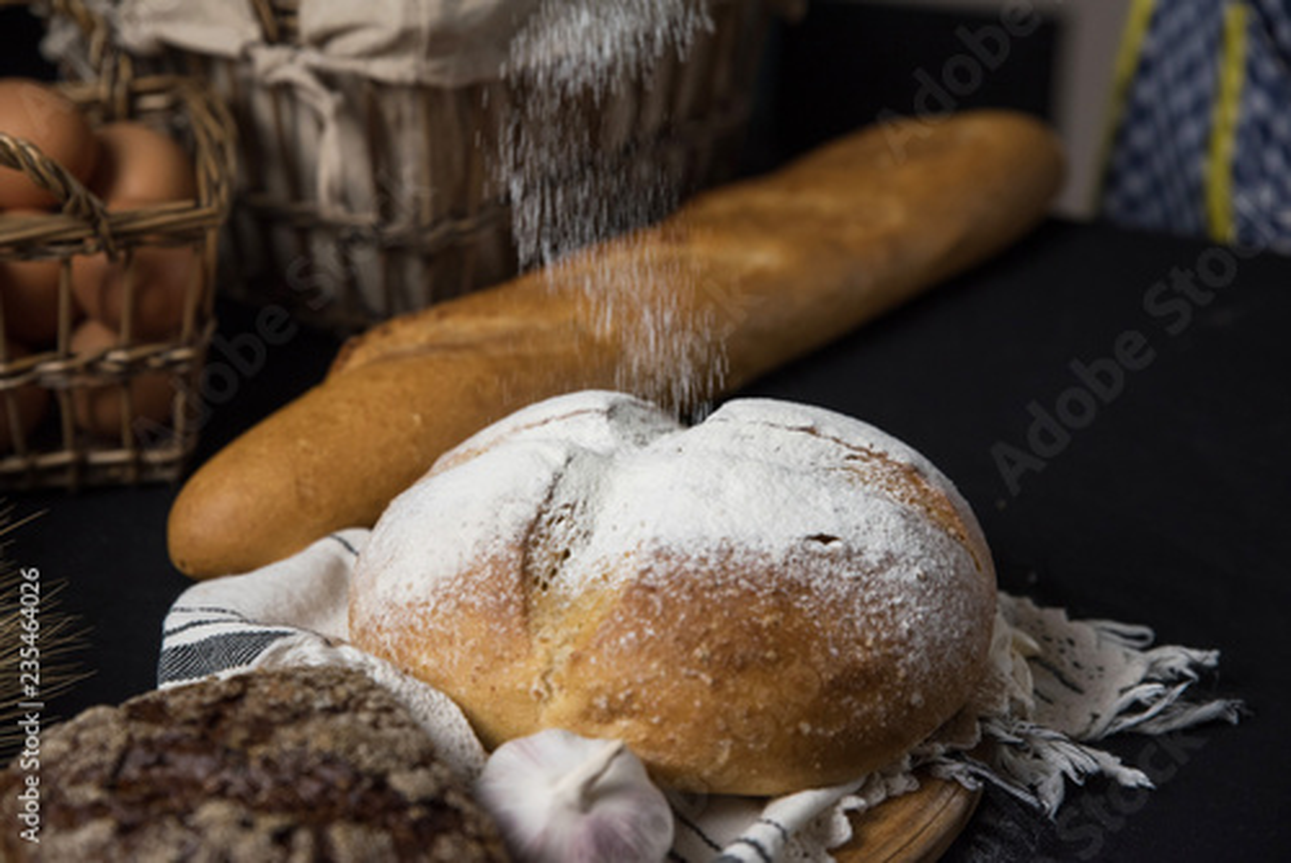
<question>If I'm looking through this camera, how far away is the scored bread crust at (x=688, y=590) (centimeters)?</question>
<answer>About 61.4 cm from the camera.</answer>
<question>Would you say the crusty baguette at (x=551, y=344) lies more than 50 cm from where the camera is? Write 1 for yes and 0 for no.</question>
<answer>1</answer>
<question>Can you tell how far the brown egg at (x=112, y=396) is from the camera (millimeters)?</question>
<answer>I'd estimate 796 mm.</answer>
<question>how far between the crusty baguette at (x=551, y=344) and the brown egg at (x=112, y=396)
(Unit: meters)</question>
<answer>It comes to 0.178 m.</answer>
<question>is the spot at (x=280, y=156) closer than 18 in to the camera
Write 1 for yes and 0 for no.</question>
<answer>0</answer>
